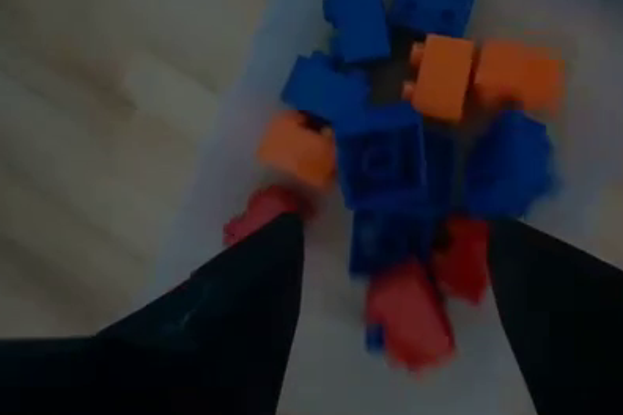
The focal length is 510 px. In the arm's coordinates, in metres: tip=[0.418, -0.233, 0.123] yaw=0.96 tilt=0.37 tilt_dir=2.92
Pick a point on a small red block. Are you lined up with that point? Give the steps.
Small red block: at (461, 260)
Where the gripper would land: (414, 192)
Error right in the image: about 0.018 m
Error up in the image: about -0.026 m
Image right, in the arm's axes = (cos(yaw), sin(yaw)) = (cos(0.96), sin(0.96)) = (0.574, 0.819)
Image up, in the arm's axes = (-sin(yaw), cos(yaw)) = (-0.819, 0.574)
Move = error right * image right + error up * image up = 0.018 * (0.574, 0.819) + (-0.026) * (-0.819, 0.574) = (0.032, 0.000) m
Target = tip + move = (0.418, -0.233) + (0.032, 0.000) = (0.450, -0.233) m
Length of the move = sqrt(0.032^2 + 0.000^2) = 0.032 m
Lined up (within 0.02 m)? 0.032 >= 0.02, so no
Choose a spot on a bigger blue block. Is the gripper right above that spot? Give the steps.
Bigger blue block: at (376, 134)
Where the gripper would land: (414, 192)
Error right in the image: about -0.014 m
Error up in the image: about 0.022 m
Image right, in the arm's axes = (cos(yaw), sin(yaw)) = (cos(0.96), sin(0.96)) = (0.574, 0.819)
Image up, in the arm's axes = (-sin(yaw), cos(yaw)) = (-0.819, 0.574)
Move = error right * image right + error up * image up = -0.014 * (0.574, 0.819) + 0.022 * (-0.819, 0.574) = (-0.026, 0.001) m
Target = tip + move = (0.418, -0.233) + (-0.026, 0.001) = (0.392, -0.232) m
Length of the move = sqrt((-0.026)^2 + 0.001^2) = 0.026 m
Lined up (within 0.02 m)? 0.026 >= 0.02, so no
